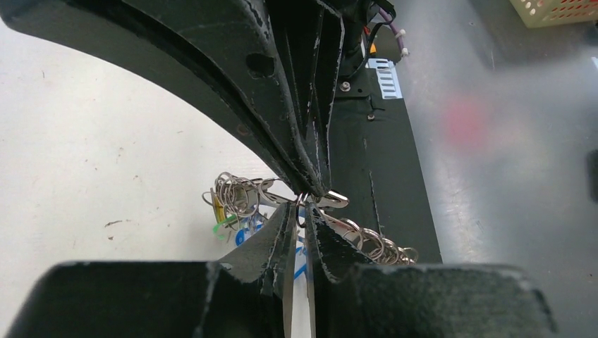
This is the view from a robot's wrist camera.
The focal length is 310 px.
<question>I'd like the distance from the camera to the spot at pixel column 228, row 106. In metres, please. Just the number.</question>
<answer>0.103</answer>
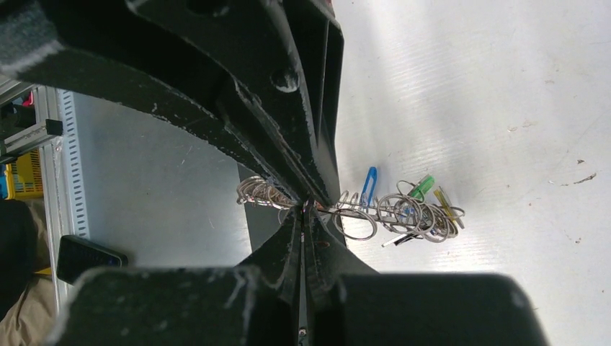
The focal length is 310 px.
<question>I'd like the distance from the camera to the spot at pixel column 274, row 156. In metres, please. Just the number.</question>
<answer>0.114</answer>
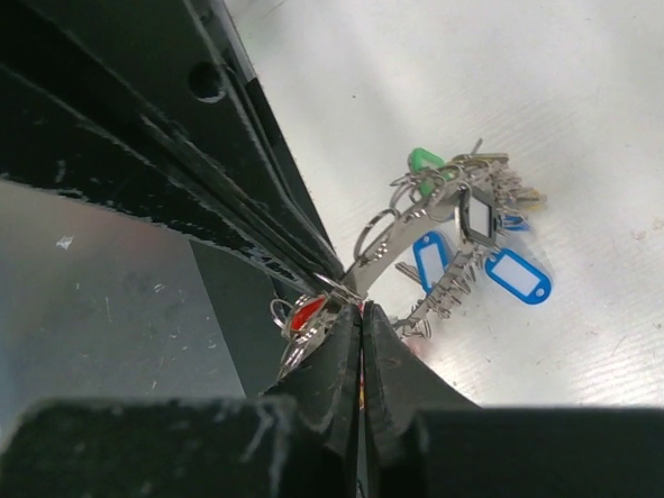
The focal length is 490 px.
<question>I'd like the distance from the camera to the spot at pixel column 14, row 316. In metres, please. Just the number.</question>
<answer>0.559</answer>
